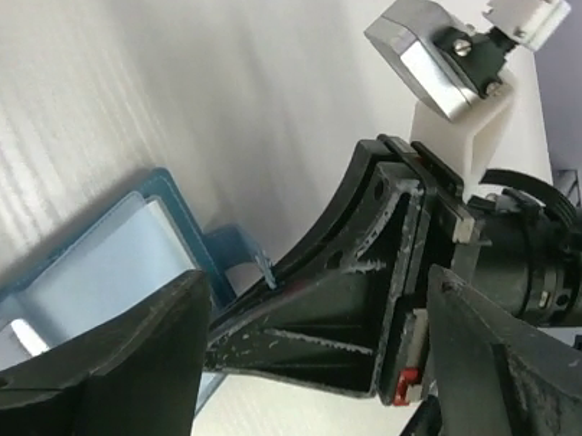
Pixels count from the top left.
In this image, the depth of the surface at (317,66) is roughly 0.32 m.
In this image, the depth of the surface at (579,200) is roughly 0.68 m.
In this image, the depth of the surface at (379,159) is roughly 0.23 m.
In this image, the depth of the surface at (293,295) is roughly 0.23 m.
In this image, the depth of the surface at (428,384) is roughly 0.23 m.
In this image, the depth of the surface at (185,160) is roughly 0.25 m.
